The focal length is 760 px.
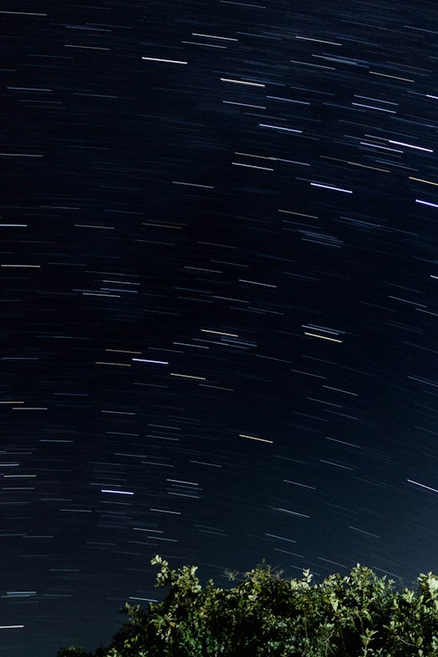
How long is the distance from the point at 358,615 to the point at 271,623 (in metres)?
2.80

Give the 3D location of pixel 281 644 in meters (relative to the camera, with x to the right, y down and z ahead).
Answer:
(2.00, 10.15, 22.91)

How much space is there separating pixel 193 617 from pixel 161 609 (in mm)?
1338

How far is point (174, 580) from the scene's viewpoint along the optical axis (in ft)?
83.6

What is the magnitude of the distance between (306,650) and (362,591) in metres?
2.83

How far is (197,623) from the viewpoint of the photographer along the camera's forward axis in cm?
2396

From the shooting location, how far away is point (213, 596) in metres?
25.1

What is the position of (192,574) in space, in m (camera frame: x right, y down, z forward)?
(-0.92, 8.80, 25.59)

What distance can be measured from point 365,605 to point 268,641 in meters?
3.33

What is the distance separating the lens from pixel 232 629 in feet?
80.2

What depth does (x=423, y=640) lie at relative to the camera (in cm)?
2227

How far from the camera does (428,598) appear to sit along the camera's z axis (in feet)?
75.2

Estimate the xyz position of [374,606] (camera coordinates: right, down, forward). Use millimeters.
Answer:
(5034, 9165, 23706)

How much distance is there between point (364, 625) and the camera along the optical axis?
23.3 m

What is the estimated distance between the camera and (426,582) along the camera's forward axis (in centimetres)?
2328

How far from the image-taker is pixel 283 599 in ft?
80.6
